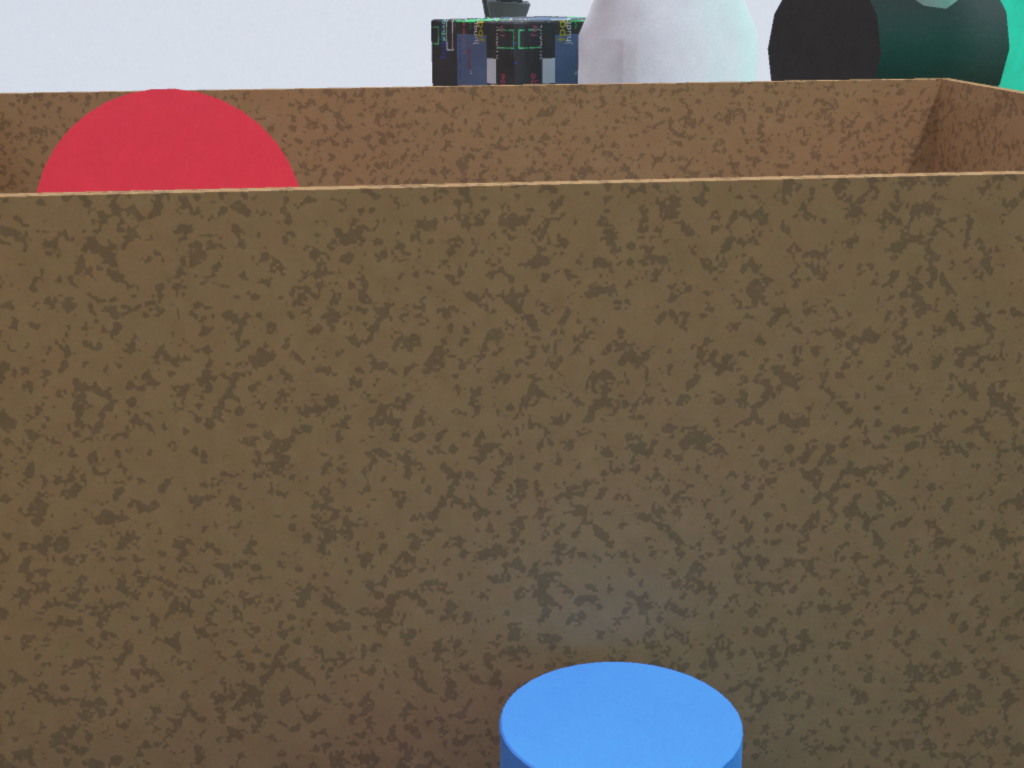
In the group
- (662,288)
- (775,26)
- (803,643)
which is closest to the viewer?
(662,288)

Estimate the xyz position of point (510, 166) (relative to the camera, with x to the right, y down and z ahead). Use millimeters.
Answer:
(-1, -86, 527)

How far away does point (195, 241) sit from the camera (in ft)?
0.881

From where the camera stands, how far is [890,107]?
21.07 inches

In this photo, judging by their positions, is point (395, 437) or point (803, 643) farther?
point (803, 643)

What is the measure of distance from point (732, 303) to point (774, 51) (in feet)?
1.788

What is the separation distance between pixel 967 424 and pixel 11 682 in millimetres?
218

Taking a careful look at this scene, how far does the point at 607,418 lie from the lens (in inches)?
11.35

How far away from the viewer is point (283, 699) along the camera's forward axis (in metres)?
0.300

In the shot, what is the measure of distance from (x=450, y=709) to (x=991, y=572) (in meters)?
0.129

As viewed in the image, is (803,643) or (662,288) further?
(803,643)

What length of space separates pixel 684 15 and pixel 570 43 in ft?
0.271

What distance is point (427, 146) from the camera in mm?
521

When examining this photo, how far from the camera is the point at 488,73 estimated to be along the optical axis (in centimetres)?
60.6

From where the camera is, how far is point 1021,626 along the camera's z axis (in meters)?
0.314

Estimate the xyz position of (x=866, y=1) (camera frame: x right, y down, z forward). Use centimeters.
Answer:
(19.0, -20.5, 71.8)

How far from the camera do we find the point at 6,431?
0.905 ft

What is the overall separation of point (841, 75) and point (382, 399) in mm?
536

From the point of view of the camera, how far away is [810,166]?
0.539 meters

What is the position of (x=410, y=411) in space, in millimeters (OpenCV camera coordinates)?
(-22, 6, 283)

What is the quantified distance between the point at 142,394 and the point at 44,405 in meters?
0.020

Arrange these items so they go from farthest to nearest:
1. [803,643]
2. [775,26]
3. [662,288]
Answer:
[775,26], [803,643], [662,288]
